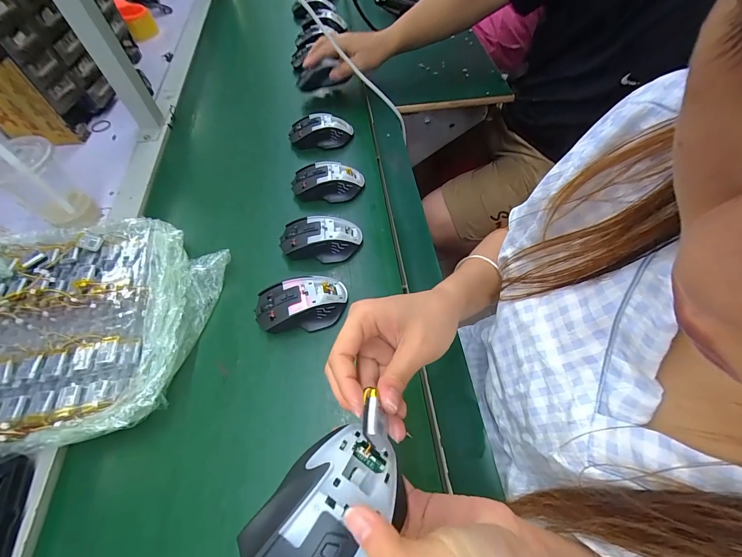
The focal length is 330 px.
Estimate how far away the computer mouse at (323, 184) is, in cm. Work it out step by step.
Endpoints: (292, 180), (364, 185)
True size ≈ 11.7 cm
Apparent size = √((364 - 292)² + (185 - 180)²) = 72 px
Depth = focal length × true size / apparent size = 330 × 11.7 / 72 = 53.6 cm
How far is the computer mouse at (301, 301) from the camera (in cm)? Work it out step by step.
Endpoints: (256, 305), (347, 303)
True size ≈ 11.5 cm
Apparent size = √((347 - 256)² + (305 - 303)²) = 91 px
Depth = focal length × true size / apparent size = 330 × 11.5 / 91 = 41.7 cm
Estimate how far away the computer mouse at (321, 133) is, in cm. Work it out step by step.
Endpoints: (289, 131), (354, 132)
True size ≈ 11.8 cm
Apparent size = √((354 - 289)² + (132 - 131)²) = 65 px
Depth = focal length × true size / apparent size = 330 × 11.8 / 65 = 59.9 cm
